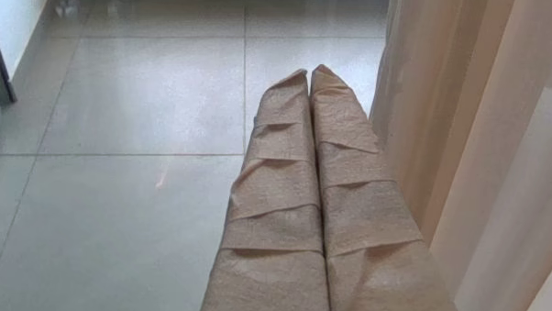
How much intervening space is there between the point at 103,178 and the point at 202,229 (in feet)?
1.032

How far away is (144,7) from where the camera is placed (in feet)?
6.642

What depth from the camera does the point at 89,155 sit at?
5.236 ft

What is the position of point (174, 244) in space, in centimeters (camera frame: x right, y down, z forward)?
(-24.2, 21.3, 142.3)

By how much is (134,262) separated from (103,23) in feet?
3.122

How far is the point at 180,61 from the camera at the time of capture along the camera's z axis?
1.863 m

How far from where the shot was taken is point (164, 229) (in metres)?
1.449

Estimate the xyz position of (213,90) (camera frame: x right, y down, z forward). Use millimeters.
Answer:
(-188, -198, 1779)

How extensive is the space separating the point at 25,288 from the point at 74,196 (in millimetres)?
266

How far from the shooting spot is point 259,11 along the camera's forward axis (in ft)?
6.656

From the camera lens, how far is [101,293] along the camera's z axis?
4.372ft

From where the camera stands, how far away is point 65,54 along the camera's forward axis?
186.9 centimetres

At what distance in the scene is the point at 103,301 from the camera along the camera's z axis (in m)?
1.320

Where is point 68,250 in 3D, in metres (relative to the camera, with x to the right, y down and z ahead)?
(-0.493, 0.227, 1.400)

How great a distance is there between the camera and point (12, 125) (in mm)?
1660
